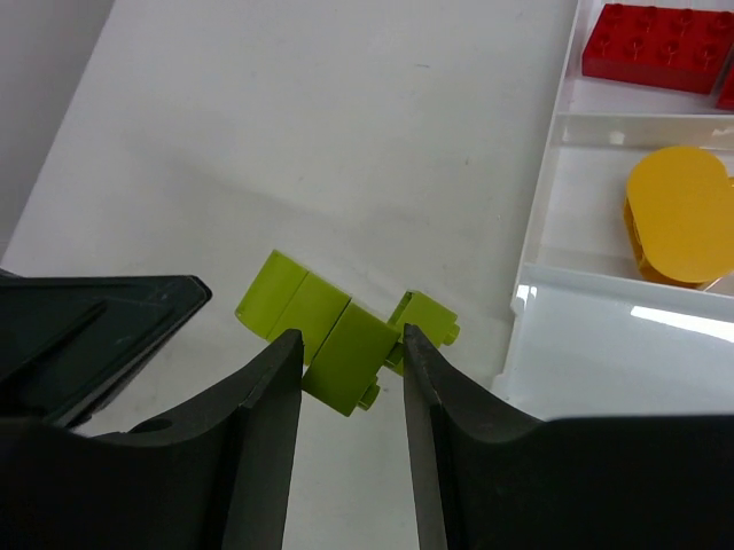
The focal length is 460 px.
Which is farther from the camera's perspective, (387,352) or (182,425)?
(387,352)

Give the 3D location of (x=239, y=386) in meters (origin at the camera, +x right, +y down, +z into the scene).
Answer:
(-0.027, 0.023, 0.094)

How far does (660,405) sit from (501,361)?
0.248 feet

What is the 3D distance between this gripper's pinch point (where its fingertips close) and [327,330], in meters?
0.023

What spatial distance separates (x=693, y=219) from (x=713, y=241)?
1.2 cm

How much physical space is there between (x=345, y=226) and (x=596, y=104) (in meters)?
0.165

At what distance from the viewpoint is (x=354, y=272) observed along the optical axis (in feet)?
0.972

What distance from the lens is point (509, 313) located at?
251mm

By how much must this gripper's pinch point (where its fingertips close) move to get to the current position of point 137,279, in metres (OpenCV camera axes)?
(-0.085, -0.019, 0.026)

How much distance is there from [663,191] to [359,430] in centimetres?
20.3

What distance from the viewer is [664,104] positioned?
0.234 metres

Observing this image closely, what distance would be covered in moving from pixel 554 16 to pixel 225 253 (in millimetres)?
274

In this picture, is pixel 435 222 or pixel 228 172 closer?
pixel 435 222

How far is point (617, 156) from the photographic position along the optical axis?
0.790ft

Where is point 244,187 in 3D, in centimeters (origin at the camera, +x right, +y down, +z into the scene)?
(-9.7, -7.1, 35.2)

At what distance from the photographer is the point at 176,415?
0.261ft

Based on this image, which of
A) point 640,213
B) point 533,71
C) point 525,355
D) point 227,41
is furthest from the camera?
point 227,41

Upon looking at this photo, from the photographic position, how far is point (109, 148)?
1.431 ft

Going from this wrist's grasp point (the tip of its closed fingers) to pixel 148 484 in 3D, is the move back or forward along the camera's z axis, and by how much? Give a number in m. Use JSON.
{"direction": "back", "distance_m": 0.099}

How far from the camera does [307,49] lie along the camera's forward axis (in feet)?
1.158

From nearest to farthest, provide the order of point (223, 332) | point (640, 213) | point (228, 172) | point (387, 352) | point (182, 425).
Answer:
point (182, 425)
point (387, 352)
point (640, 213)
point (223, 332)
point (228, 172)

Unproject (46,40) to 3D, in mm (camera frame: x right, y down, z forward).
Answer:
(-366, -270, 508)

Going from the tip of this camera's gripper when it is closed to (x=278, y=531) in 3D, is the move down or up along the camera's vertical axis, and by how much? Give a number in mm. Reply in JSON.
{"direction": "down", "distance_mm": 39}

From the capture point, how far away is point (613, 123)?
0.727 feet

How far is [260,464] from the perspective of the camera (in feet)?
0.286

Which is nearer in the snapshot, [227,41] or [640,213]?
[640,213]

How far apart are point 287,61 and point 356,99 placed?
3.16 inches
